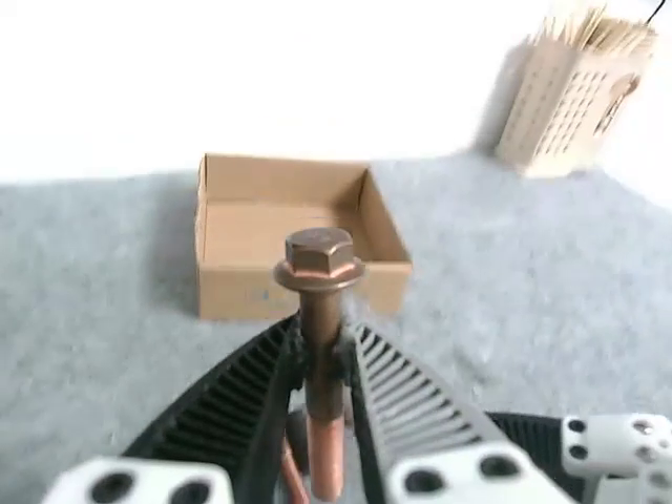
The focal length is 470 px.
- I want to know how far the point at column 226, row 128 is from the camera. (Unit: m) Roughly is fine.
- About 0.48 m
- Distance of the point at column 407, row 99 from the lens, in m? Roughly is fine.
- About 0.55 m
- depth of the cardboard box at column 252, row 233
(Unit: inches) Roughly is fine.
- About 17 in
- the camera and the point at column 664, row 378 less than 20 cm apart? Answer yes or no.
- No
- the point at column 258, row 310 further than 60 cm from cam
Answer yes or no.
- No
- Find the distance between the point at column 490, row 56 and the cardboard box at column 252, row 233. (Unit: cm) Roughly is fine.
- About 37 cm
